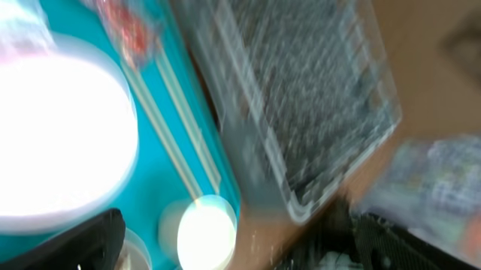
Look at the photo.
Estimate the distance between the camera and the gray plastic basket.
52.9 centimetres

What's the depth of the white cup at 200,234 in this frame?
25.8 centimetres

